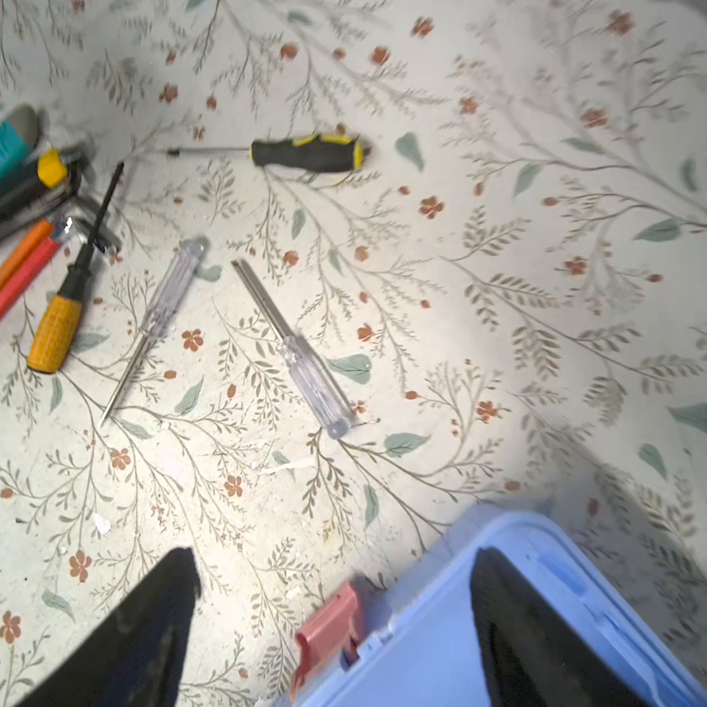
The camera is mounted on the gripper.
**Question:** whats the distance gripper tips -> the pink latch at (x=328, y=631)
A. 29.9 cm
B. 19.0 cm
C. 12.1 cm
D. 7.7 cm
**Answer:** B

